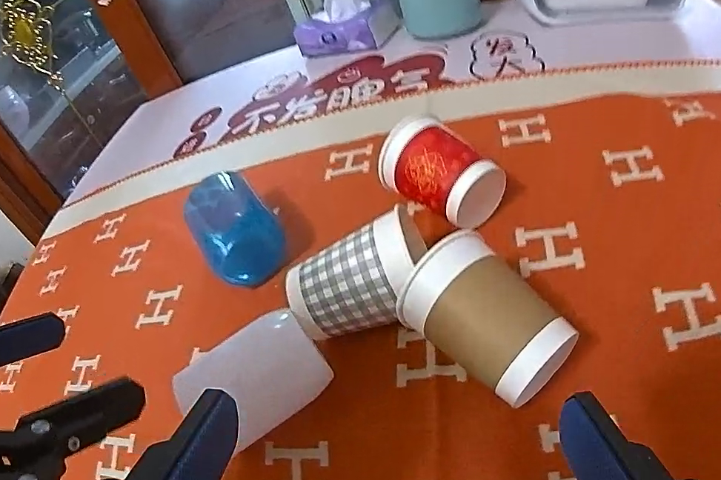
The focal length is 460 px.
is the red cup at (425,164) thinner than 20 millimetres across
no
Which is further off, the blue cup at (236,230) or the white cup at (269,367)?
the blue cup
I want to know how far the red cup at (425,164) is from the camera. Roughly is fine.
approx. 323 millimetres
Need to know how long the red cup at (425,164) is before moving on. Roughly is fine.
approx. 99 millimetres
